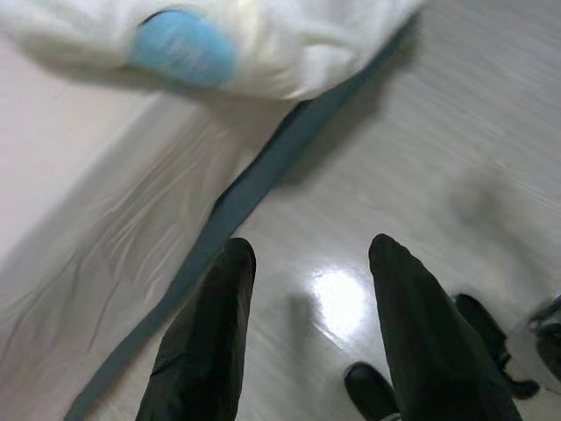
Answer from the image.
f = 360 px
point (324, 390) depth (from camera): 67.1 cm.
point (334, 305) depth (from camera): 71.4 cm.
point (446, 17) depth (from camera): 93.1 cm.
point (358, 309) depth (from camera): 70.3 cm.
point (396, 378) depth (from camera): 7.1 cm.
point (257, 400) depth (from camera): 70.2 cm.
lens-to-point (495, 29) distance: 90.6 cm.
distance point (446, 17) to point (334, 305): 79.6 cm.
